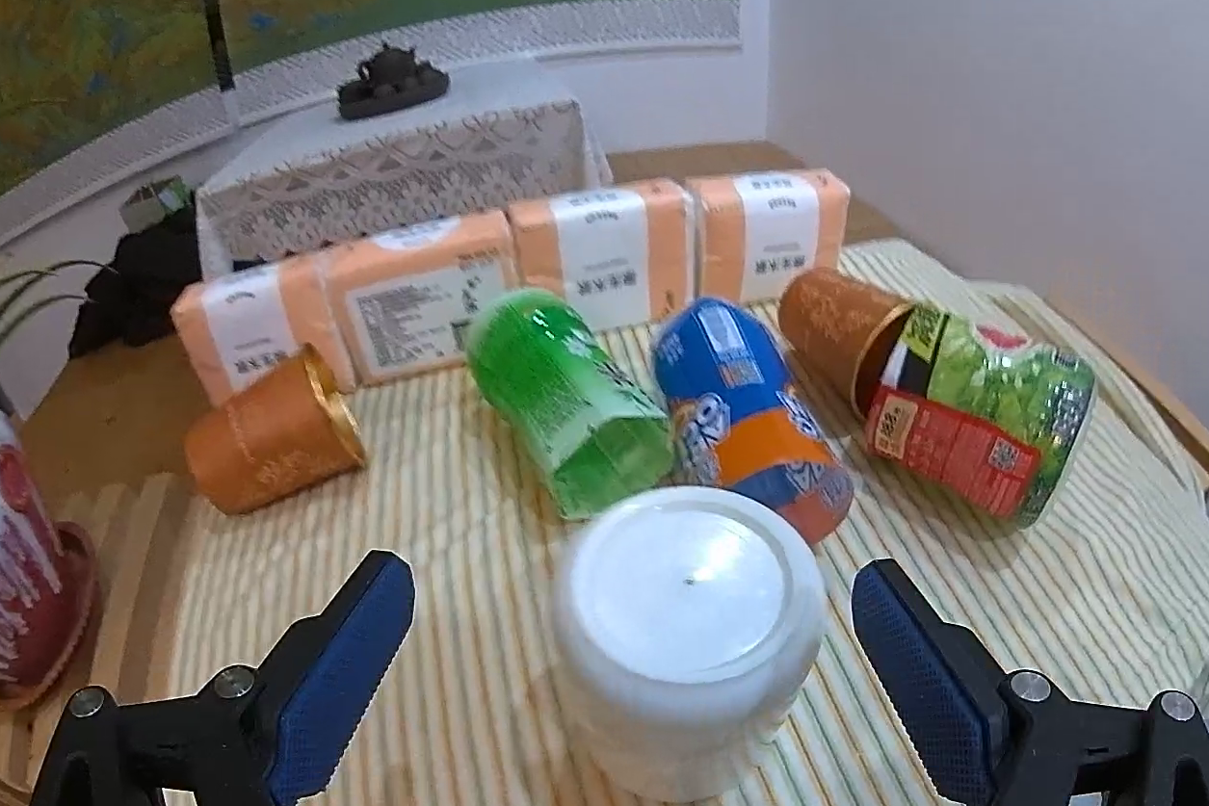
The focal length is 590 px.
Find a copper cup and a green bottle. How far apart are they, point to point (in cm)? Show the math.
Copper cup: pixel (285, 434), depth ≈ 24.9 cm
Green bottle: pixel (595, 434), depth ≈ 23.4 cm
Offset in the image plane ≈ 15.2 cm
Depth offset = 24.9 − 23.4 = 1.5 cm
Total distance = √(offset in the image plane² + depth offset²) = √(15.2² + 1.5²) = 15.3 cm
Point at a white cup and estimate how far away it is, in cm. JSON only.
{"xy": [687, 596], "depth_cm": 13.5}
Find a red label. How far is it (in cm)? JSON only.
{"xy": [955, 448], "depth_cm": 23.2}
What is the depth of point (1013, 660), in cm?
19.5
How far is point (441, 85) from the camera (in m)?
1.062
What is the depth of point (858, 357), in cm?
28.0
